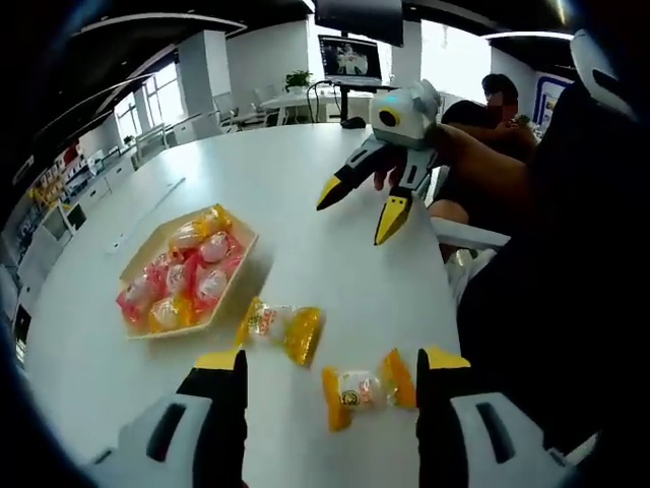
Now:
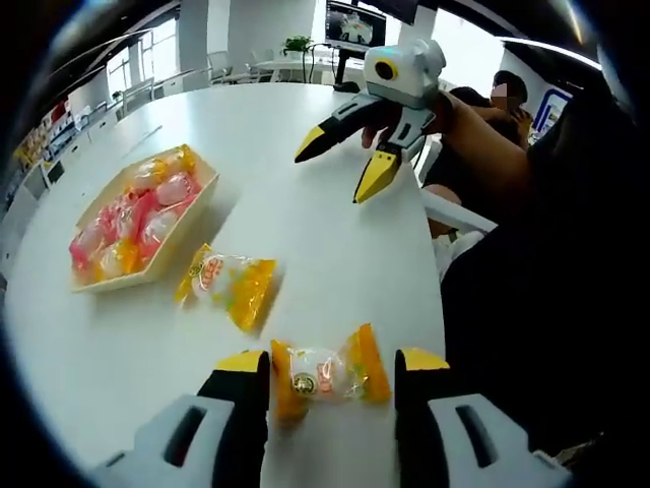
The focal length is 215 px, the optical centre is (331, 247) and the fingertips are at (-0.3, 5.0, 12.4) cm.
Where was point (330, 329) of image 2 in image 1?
[366, 355]
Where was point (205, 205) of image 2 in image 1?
[248, 262]
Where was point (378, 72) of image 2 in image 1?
[382, 120]
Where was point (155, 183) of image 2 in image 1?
[198, 243]
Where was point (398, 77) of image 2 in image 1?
[400, 123]
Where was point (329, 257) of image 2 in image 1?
[360, 298]
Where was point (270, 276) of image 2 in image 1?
[315, 320]
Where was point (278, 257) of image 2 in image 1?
[318, 304]
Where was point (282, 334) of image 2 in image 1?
[330, 363]
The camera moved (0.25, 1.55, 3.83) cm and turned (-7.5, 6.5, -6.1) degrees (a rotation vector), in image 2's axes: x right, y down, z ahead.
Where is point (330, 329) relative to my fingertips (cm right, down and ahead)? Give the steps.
Same point in image 1: (366, 355)
Lens distortion: small
With the camera's turn undone = (366, 355) rotated by (7.5, -6.5, 6.1) degrees = (331, 323)
Parallax in y = 323 - 329 = -6 px, too small to triangulate
Estimated depth ≈ 13.6 cm
Right of the camera ≈ -0.1 cm
Down from the camera ≈ 5.5 cm
From the fingertips = (right, down, depth) - fingertips = (-0.1, 5.5, 13.6) - (-0.3, 5.0, 12.4) = (0.2, 0.5, 1.2) cm
Is that point where the fingertips would close? maybe
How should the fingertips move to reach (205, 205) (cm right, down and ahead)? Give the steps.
Same point in image 1: (248, 262)
Lens distortion: too large to triangulate
Estimated depth ≈ 17.6 cm
Right of the camera ≈ -12.0 cm
Down from the camera ≈ -4.0 cm
From the fingertips = (right, down, depth) - fingertips = (-12.0, -4.0, 17.6) - (-0.3, 5.0, 12.4) = (-11.7, -9.0, 5.2) cm
Is that point where the fingertips would close? no
